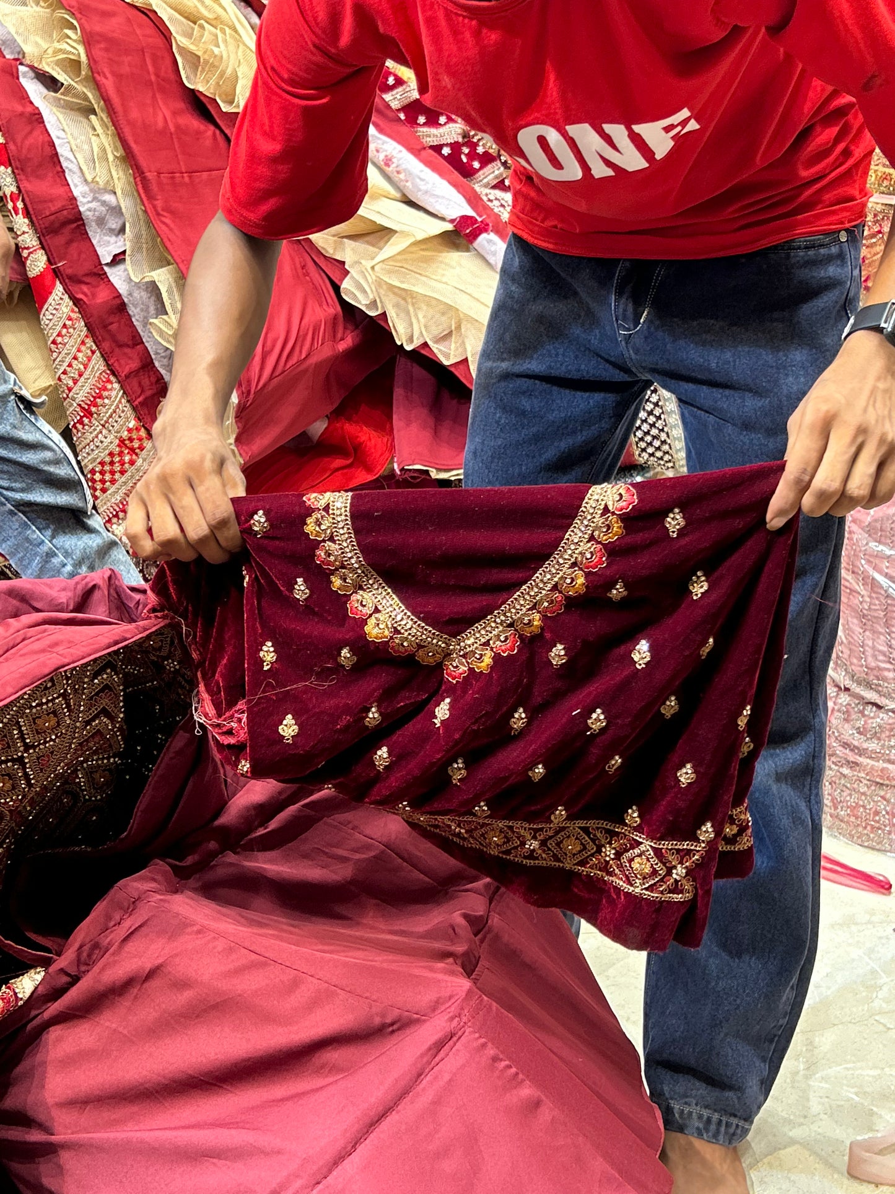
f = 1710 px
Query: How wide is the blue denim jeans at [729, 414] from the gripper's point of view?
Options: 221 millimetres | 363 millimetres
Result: 363 millimetres
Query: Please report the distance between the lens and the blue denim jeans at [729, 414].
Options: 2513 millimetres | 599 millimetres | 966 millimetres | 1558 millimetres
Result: 1558 millimetres
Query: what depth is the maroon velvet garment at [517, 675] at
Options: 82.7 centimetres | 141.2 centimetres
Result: 141.2 centimetres
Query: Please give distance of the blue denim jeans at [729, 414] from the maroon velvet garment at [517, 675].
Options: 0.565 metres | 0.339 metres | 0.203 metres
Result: 0.339 metres
